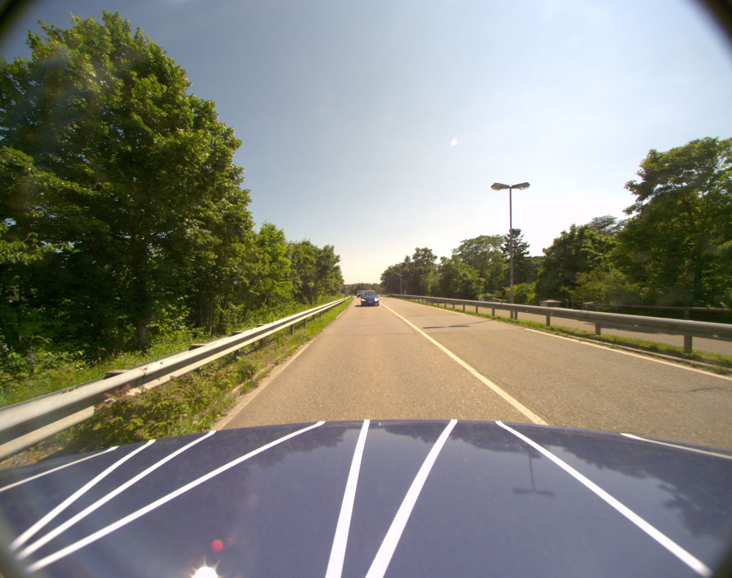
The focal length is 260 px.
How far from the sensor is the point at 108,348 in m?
8.11

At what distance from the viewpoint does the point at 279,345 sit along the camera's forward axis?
7.48m

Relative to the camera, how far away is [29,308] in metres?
6.59

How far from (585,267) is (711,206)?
8279mm

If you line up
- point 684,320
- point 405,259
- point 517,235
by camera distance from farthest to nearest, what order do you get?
point 517,235 > point 405,259 > point 684,320

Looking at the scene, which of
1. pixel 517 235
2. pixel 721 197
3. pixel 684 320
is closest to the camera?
pixel 684 320

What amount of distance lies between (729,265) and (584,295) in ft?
19.4

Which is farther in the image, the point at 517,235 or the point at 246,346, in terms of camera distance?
the point at 517,235

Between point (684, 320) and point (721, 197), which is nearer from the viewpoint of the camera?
point (684, 320)

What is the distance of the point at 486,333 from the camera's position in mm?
10079

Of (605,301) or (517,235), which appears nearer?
(605,301)

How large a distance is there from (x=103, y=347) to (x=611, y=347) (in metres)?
15.7

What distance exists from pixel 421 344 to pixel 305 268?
80.2 feet

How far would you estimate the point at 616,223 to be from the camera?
61.3m

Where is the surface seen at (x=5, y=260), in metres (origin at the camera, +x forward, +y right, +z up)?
(4.10, -5.78, 0.51)

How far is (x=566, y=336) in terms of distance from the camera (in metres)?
9.44

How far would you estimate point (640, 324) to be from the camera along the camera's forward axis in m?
10.7

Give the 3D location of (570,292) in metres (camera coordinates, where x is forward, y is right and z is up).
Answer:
(18.29, 14.46, -0.06)

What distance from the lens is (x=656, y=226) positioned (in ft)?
38.3

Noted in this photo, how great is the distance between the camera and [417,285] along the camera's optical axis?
55231 mm

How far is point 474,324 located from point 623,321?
21.7 feet

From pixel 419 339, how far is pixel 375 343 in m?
1.65

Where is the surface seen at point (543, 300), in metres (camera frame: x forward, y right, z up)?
(21.60, 14.80, -0.70)
